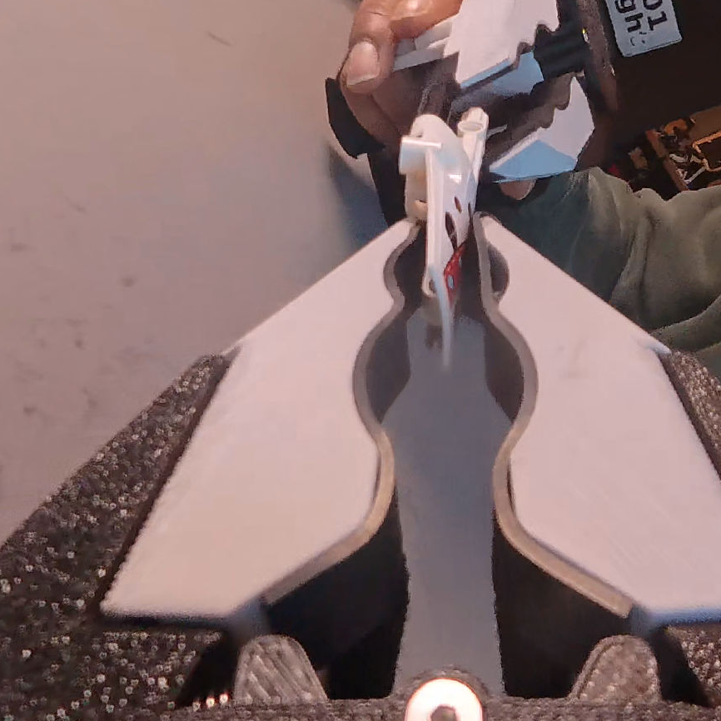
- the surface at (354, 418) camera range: 3.5 in
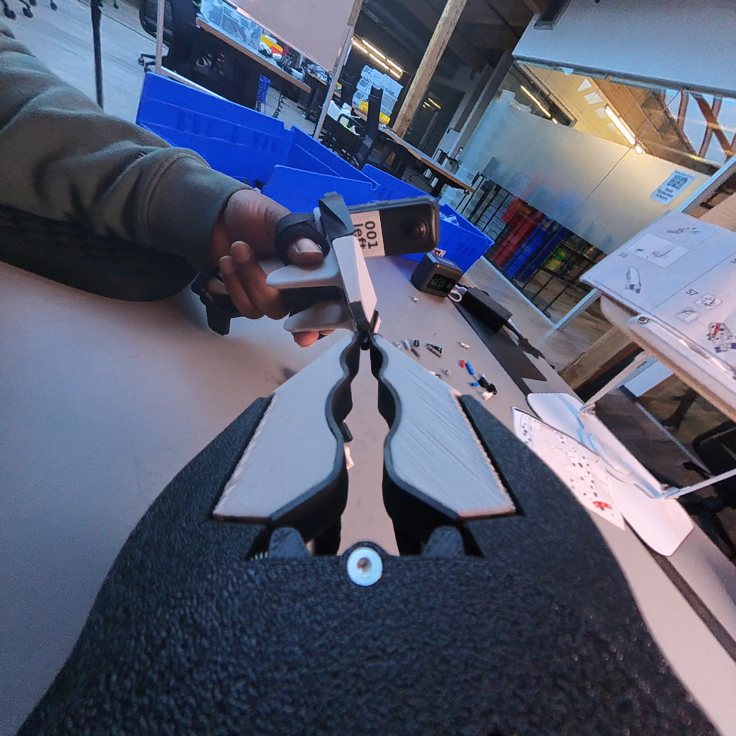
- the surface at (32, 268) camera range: 8.9 in
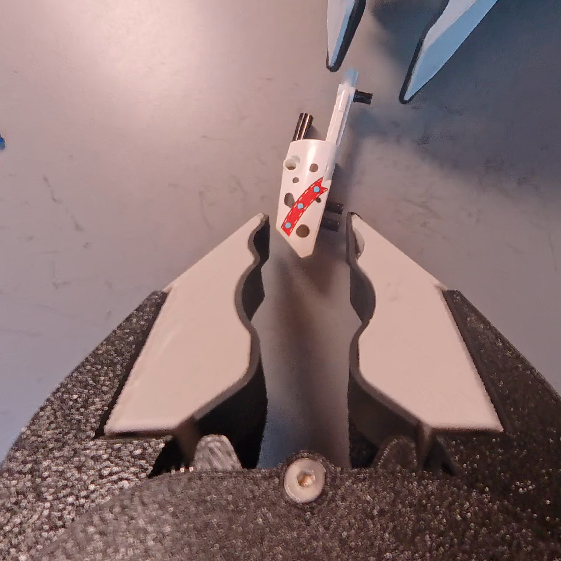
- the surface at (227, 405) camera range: 2.8 in
